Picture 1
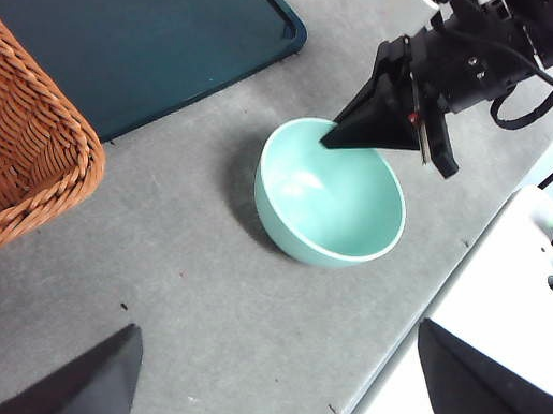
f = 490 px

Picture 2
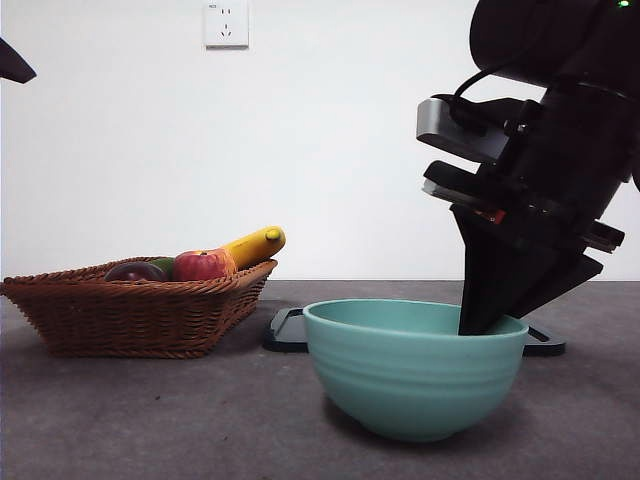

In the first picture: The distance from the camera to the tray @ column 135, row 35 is 40.8 centimetres.
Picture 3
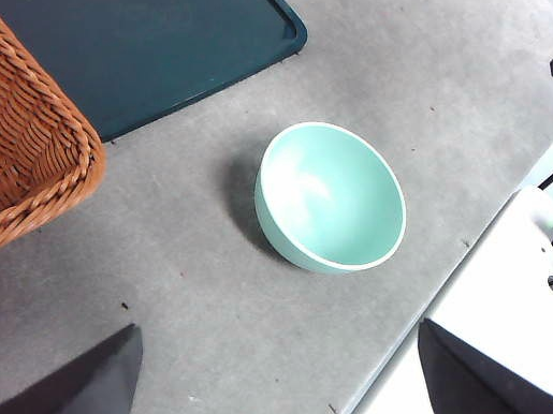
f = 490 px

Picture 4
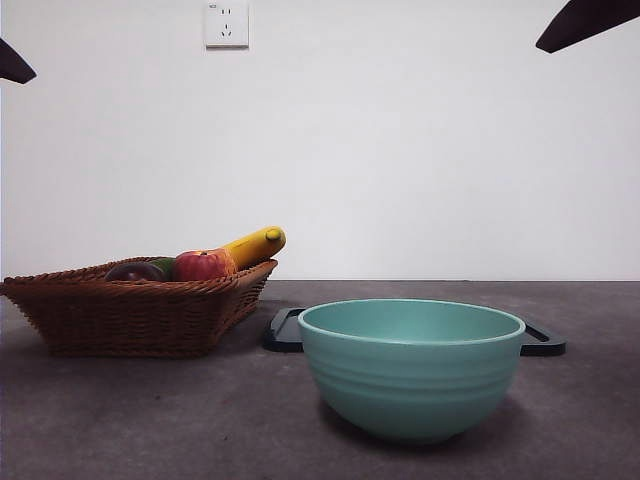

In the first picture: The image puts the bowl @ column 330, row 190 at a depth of 41.9 centimetres.
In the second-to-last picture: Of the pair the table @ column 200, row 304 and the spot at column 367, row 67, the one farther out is the spot at column 367, row 67.
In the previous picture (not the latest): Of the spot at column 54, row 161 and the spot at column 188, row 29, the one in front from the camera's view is the spot at column 54, row 161.
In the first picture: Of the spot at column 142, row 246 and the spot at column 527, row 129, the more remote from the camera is the spot at column 527, row 129.
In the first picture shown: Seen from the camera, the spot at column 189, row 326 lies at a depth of 32.6 centimetres.
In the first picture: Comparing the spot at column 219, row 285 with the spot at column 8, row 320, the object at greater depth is the spot at column 219, row 285.
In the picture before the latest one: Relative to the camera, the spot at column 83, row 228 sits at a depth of 32.5 centimetres.
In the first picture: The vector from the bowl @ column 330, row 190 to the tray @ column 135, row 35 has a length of 20.6 centimetres.
